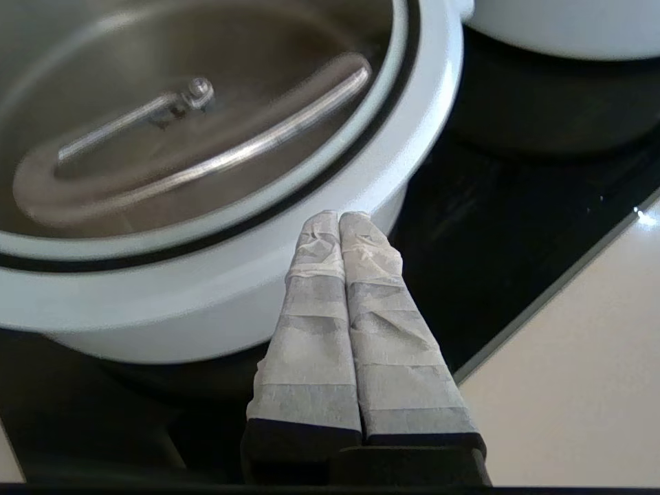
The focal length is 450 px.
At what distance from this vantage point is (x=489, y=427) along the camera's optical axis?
0.856 ft

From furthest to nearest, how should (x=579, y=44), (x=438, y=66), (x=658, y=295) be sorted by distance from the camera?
(x=579, y=44) > (x=658, y=295) > (x=438, y=66)

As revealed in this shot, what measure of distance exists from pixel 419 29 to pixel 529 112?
0.603 feet

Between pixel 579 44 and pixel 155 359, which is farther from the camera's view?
pixel 579 44

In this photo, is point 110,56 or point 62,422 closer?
point 62,422

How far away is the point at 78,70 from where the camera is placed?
0.34m

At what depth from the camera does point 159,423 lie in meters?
0.26

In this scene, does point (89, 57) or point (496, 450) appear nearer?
point (496, 450)

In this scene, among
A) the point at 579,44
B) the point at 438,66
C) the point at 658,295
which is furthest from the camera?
the point at 579,44

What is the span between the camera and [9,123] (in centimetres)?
30.2

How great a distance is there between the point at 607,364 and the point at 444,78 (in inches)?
7.78

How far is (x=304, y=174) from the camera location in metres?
0.19

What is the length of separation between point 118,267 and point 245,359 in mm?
126

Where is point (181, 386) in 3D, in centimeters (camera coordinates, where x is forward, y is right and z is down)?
(26.9, -9.1, 8.5)

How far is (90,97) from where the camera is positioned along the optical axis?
34.2 centimetres

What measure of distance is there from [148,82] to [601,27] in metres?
0.35

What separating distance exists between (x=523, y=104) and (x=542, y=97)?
0.062 feet

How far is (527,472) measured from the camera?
0.821 feet

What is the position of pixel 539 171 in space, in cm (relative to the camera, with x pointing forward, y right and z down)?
(35.0, 15.6, -5.7)

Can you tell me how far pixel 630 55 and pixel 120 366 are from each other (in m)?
0.45

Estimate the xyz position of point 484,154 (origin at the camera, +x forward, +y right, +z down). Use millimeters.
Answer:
(357, 118, -72)

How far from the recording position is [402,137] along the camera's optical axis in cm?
20.1

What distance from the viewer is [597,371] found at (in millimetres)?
278
